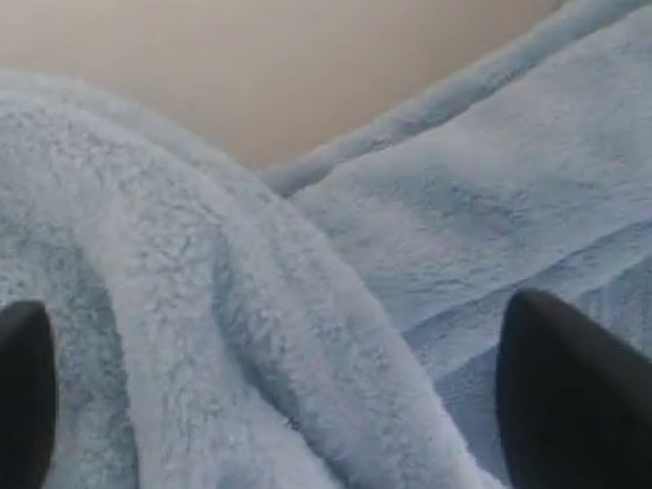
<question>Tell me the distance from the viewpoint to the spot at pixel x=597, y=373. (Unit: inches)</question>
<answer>Approximately 3.8 inches</answer>
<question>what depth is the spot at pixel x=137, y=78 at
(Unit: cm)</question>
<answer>Approximately 24.7 centimetres</answer>
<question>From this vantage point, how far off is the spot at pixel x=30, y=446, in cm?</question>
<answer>Approximately 10.7 centimetres</answer>
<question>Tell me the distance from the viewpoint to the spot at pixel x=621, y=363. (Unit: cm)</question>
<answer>Approximately 10.0 centimetres</answer>
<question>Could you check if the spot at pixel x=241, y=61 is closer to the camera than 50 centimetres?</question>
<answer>Yes</answer>
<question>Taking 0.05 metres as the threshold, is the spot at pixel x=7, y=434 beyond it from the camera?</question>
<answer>Yes</answer>
